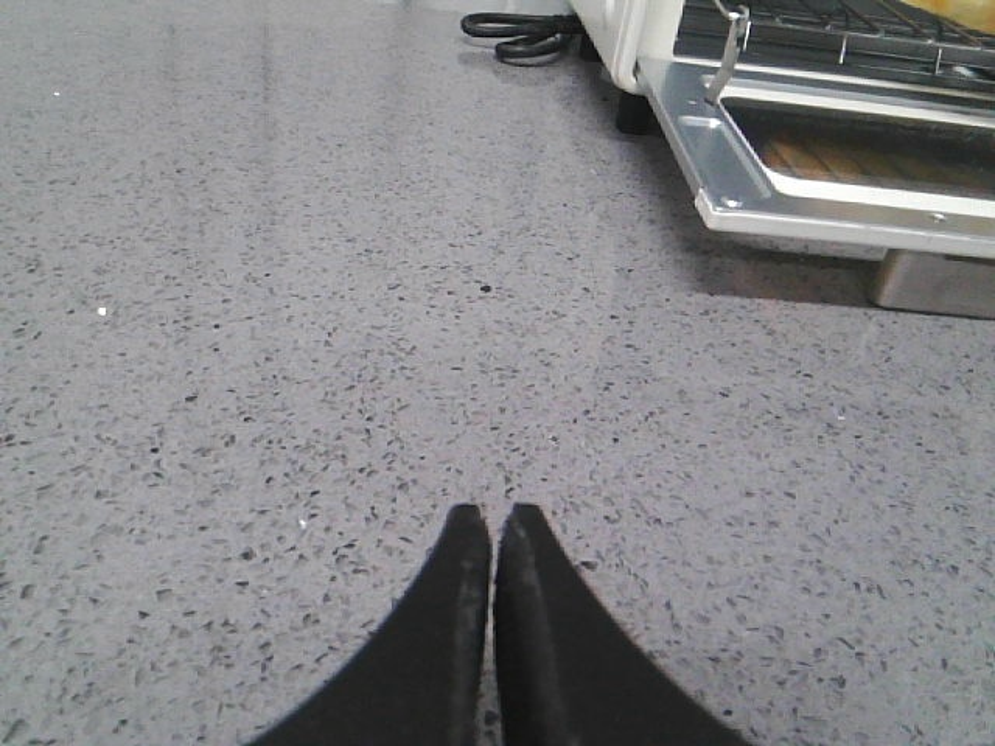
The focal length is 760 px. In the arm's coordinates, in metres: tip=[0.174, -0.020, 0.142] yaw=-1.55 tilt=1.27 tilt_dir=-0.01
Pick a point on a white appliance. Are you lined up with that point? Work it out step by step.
White appliance: pixel (820, 84)
Going straight down, the gripper lands at: (465, 700)
Offset right in the image ≈ 0.160 m
Offset up in the image ≈ 0.299 m
Image right, in the arm's axes = (cos(yaw), sin(yaw)) = (cos(-1.55), sin(-1.55)) = (0.021, -1.000)
Image up, in the arm's axes = (-sin(yaw), cos(yaw)) = (1.000, 0.021)
Move = offset right × image right + offset up × image up = 0.160 × (0.021, -1.000) + 0.299 × (1.000, 0.021) = (0.302, -0.154) m
New position = tip + move = (0.174, -0.020) + (0.302, -0.154) = (0.476, -0.174) m
Distance to move = √(0.302² + (-0.154)²) = 0.339 m
Lined up (within 0.02 m)? 0.339 ≥ 0.02, so no
